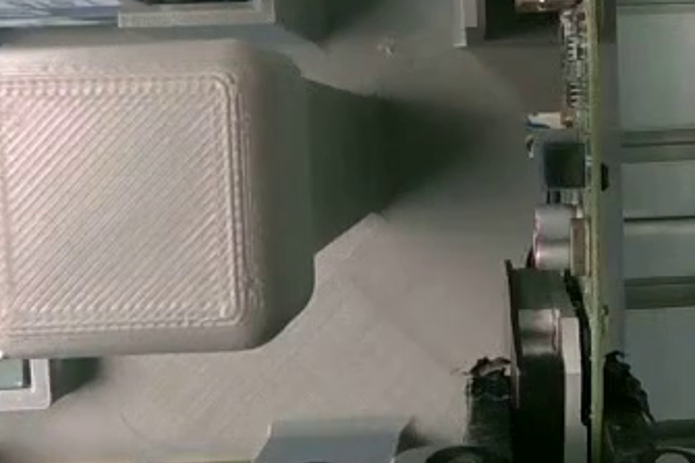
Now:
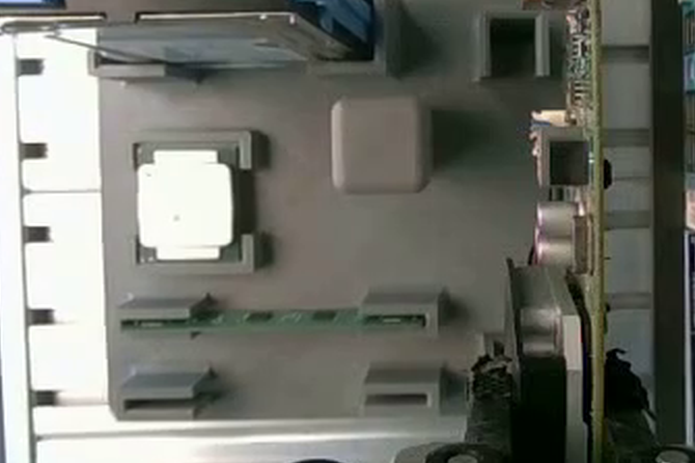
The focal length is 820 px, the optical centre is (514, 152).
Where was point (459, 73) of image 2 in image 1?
[429, 29]
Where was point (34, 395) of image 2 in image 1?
out of view
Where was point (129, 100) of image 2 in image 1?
out of view
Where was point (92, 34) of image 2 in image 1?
out of view
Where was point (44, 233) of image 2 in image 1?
out of view
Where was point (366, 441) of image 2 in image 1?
out of view
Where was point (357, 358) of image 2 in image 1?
out of view
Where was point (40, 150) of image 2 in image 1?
out of view
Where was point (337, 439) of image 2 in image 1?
out of view
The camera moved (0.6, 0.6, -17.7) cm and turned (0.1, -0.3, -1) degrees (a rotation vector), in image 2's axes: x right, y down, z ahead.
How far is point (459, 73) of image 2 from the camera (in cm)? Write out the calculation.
Match in image 1: (429, 29)
Lens distortion: small
Without the rotation = (429, 29) rotated by (-0.1, 0.3, 1) degrees = (436, 29)
Parallax in y = 29 - 73 = -44 px
Pixels from centre = 29 - 152 = -123 px
Depth = (focal length × move down - pixels from centre × move ahead) / parallax = (820 × 0.6 - (-123) × (-17.7)) / (-44) = (492 - 2177.1) / (-44) = -1685.1 / (-44) = 38.3 cm
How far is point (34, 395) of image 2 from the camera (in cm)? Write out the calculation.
Match in image 1: out of view, so can't triangulate
Estimated depth ≈ 39.7 cm
